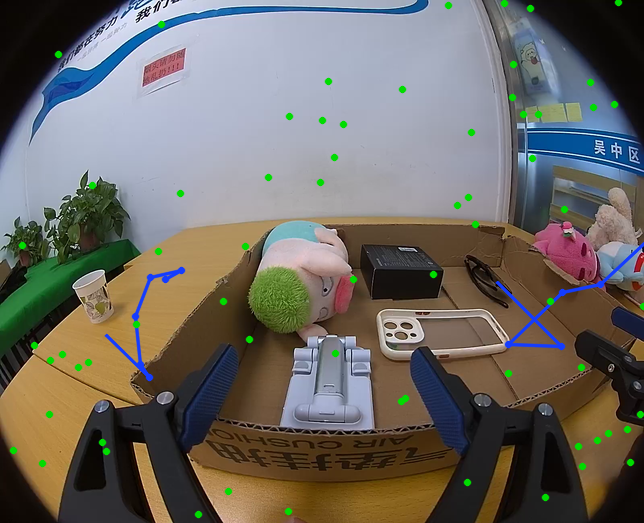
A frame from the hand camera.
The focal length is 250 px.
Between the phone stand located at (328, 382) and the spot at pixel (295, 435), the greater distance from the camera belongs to the phone stand located at (328, 382).
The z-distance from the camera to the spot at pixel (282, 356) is 23 cm.
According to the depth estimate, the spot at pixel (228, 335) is 21 cm from the camera.
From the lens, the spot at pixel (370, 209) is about 88 cm away.
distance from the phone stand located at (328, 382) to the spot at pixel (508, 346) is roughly 21 cm
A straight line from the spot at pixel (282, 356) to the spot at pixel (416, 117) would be 90 cm long.
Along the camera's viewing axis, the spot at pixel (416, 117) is 72 cm out.
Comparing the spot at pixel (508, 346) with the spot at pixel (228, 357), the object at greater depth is the spot at pixel (508, 346).
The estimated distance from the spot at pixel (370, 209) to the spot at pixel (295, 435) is 87 cm.
